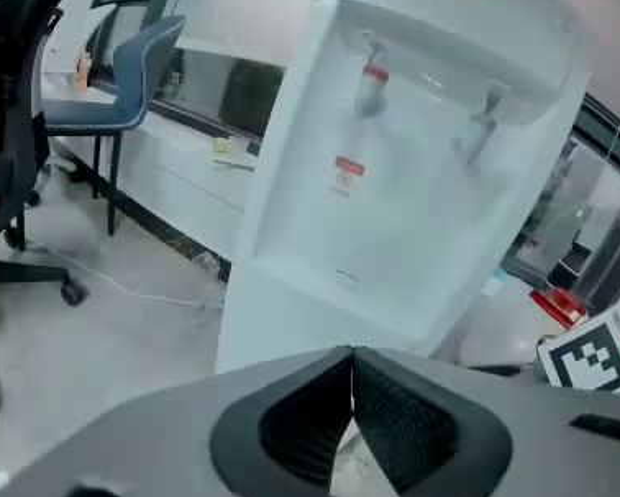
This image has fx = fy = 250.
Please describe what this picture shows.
The picture shows a tilted view from a gripper of a white water dispenser in a room, with a blue chair on the left and a black-and-white marker on the right.
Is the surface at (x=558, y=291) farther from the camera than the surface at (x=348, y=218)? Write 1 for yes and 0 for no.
1
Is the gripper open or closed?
The gripper is closed, with its fingertips touching.
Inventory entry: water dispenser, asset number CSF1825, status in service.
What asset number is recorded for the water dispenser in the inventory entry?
CSF1825
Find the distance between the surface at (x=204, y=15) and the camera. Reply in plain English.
About 0.906 meters.
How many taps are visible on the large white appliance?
There are two taps.
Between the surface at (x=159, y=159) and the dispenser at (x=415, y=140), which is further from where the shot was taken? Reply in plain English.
My answer is the surface at (x=159, y=159).
